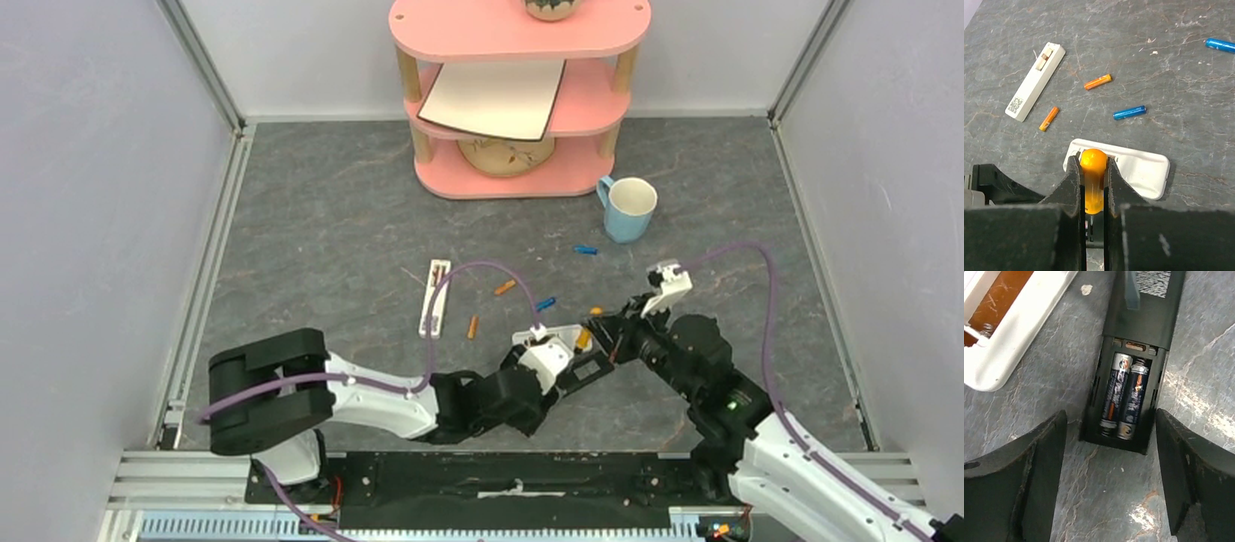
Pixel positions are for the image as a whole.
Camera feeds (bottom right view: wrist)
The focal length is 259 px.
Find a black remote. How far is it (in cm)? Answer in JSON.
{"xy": [1140, 312], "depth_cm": 14.1}
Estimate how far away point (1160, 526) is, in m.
0.153
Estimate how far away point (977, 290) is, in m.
0.135
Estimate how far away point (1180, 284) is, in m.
0.142
